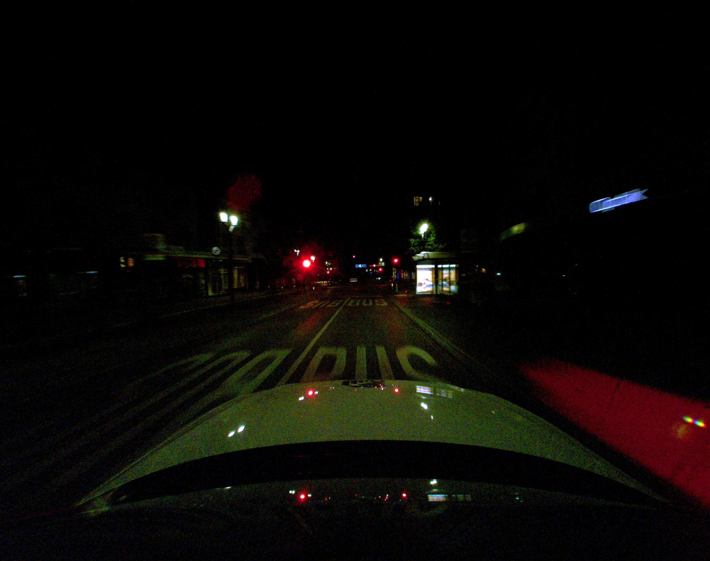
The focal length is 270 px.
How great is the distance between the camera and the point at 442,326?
7.20 m

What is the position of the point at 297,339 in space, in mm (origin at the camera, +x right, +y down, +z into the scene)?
(-1578, 1506, 6673)

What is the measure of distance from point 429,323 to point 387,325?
1.37 metres

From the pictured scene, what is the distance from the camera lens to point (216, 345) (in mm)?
6685

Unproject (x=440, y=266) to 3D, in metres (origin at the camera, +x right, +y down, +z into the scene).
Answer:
(5.47, -0.85, 18.17)

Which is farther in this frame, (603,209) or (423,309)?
(423,309)

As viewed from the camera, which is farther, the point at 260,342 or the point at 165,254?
the point at 165,254

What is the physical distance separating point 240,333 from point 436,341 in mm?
5747

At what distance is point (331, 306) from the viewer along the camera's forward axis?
14.4 metres

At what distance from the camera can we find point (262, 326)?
9.12 m

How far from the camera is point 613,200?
22.6ft

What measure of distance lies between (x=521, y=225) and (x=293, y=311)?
1099 centimetres

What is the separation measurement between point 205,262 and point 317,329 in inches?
656

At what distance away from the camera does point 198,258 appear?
66.1 ft

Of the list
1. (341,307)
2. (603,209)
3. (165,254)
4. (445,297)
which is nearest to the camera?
(603,209)

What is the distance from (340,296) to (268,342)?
15.5 meters

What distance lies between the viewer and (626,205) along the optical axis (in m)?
6.57

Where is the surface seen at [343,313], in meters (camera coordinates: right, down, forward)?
(-0.69, 1.47, 11.38)

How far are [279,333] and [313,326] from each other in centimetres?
118

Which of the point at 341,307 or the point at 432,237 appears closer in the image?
the point at 341,307

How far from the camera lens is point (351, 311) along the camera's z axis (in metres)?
12.0

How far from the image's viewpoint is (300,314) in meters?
11.7

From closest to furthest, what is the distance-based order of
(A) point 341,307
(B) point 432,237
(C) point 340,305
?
1. (A) point 341,307
2. (C) point 340,305
3. (B) point 432,237
